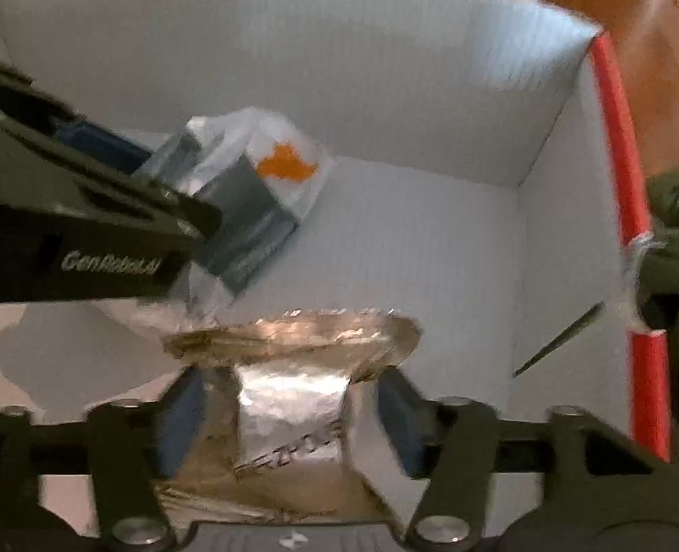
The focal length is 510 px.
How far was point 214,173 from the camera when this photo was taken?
0.194 m

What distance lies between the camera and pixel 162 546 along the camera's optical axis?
0.177 feet

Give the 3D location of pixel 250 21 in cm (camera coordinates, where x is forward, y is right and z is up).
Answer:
(19.3, -3.5, 10.5)

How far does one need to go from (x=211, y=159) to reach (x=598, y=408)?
0.534ft

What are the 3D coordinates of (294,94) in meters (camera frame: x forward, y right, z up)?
(0.226, -0.020, 0.083)

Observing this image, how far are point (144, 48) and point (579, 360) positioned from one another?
219 millimetres

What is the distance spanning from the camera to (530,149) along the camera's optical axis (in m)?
0.229

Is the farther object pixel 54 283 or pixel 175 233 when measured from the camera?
pixel 175 233

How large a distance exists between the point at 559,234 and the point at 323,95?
0.119 meters

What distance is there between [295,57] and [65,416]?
18.4cm

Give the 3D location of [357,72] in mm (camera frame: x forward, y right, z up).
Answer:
(210, 9, 87)

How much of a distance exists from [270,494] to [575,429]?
107 millimetres

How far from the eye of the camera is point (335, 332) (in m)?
0.176

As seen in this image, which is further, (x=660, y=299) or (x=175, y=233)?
(x=660, y=299)

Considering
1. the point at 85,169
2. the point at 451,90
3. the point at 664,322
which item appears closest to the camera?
the point at 85,169

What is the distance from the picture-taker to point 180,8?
18.9 centimetres

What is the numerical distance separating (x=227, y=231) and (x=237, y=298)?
0.107ft

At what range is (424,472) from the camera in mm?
96

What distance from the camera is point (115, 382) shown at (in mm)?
202

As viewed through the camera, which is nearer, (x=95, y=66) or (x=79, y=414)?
(x=79, y=414)

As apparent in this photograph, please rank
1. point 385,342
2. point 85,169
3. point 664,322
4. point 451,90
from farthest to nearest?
point 664,322
point 451,90
point 385,342
point 85,169

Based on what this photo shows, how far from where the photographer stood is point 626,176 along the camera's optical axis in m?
0.138

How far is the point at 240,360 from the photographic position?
0.542ft
